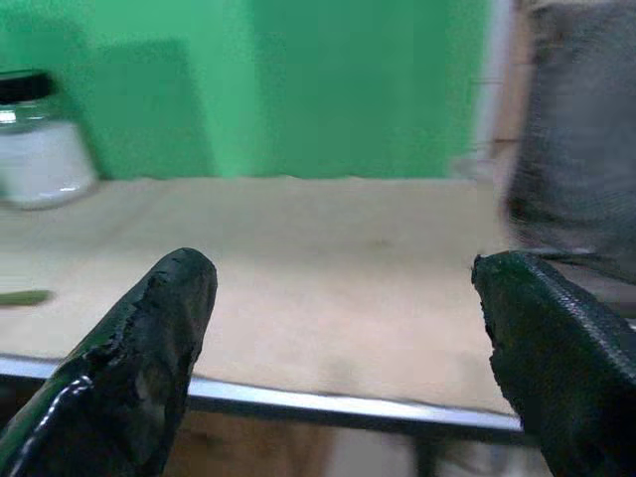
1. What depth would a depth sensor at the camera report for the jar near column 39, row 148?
470 mm.
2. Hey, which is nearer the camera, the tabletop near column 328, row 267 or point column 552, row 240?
The tabletop near column 328, row 267.
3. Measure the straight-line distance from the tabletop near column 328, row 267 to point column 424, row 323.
100 mm.
